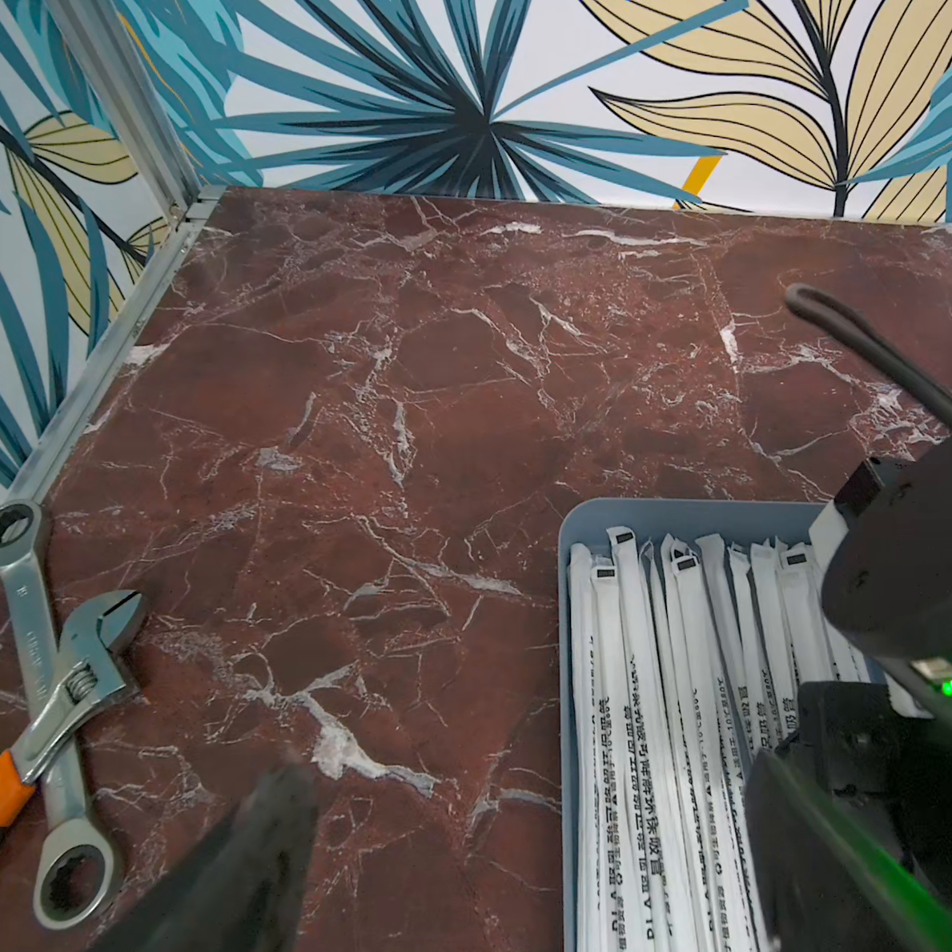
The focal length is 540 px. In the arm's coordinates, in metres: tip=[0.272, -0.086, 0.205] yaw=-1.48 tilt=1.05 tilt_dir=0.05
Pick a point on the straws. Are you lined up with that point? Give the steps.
Straws: at (642, 707)
Where the gripper would land if it went straight down: (501, 828)
Error right in the picture ≈ 0.071 m
Error up in the picture ≈ 0.049 m
Picture right, in the arm's axes = (cos(yaw), sin(yaw)) = (cos(-1.48), sin(-1.48)) = (0.091, -0.996)
Picture up, in the arm's axes = (-sin(yaw), cos(yaw)) = (0.996, 0.091)
Move = error right · picture right + error up · picture up = 0.071 · (0.091, -0.996) + 0.049 · (0.996, 0.091) = (0.055, -0.066) m
Target = tip + move = (0.272, -0.086) + (0.055, -0.066) = (0.327, -0.152) m
Length of the move = √(0.055² + (-0.066)²) = 0.086 m
Lined up (within 0.02 m)? 0.086 ≥ 0.02, so no
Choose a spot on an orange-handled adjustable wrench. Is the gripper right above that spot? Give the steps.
Orange-handled adjustable wrench: at (58, 729)
Where the gripper would land if it went straight down: (501, 828)
Error right in the picture ≈ -0.217 m
Error up in the picture ≈ 0.039 m
Picture right, in the arm's axes = (cos(yaw), sin(yaw)) = (cos(-1.48), sin(-1.48)) = (0.091, -0.996)
Picture up, in the arm's axes = (-sin(yaw), cos(yaw)) = (0.996, 0.091)
Move = error right · picture right + error up · picture up = -0.217 · (0.091, -0.996) + 0.039 · (0.996, 0.091) = (0.019, 0.220) m
Target = tip + move = (0.272, -0.086) + (0.019, 0.220) = (0.291, 0.134) m
Length of the move = √(0.019² + 0.220²) = 0.221 m
Lined up (within 0.02 m)? 0.221 ≥ 0.02, so no
